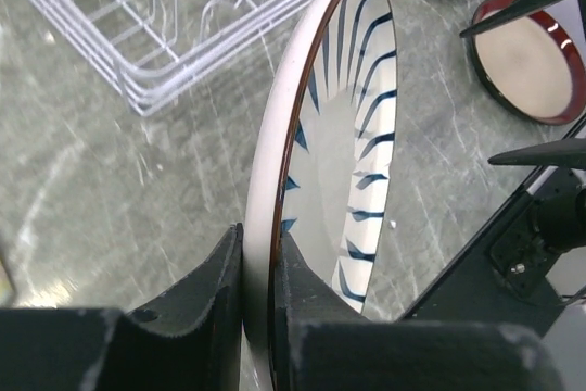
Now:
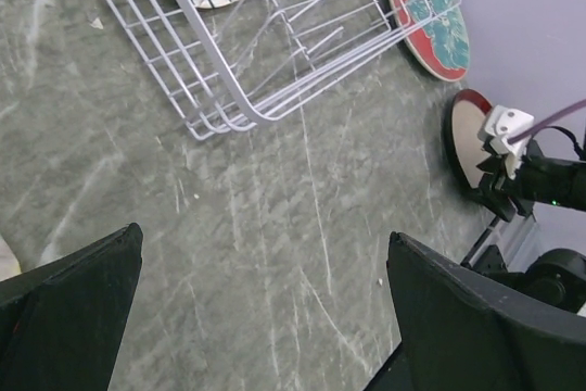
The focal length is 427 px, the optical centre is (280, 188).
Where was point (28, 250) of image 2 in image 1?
[7, 233]
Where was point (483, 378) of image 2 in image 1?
on the gripper
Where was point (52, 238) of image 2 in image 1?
[27, 221]
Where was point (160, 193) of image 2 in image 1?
[122, 170]
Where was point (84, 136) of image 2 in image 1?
[46, 133]
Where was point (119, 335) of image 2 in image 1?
on the gripper
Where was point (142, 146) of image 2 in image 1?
[101, 132]
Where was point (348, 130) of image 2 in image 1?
hidden
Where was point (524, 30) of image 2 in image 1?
out of view
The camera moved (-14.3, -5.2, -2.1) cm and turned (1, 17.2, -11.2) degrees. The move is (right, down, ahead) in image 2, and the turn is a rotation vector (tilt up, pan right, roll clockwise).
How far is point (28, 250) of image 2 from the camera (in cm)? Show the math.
Match in image 1: (7, 233)
Lens distortion: small
Corrected for the turn = (7, 233) rotated by (-1, -17.2, 11.2) degrees = (-231, 170)
Shift in x = -231 − 28 = -259 px
Pixels from centre = -231 − 280 = -511 px
Depth = (focal length × move right − pixels from centre × move ahead) / shift = (427 × (-14.3) − (-511) × (-2.1)) / (-259) = (-6106.1 − 1073.1) / (-259) = -7179.2 / (-259) = 27.7 cm
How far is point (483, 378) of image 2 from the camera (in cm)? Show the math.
Match in image 1: it moves with the camera, so can't triangulate
Depth ≈ 7.8 cm
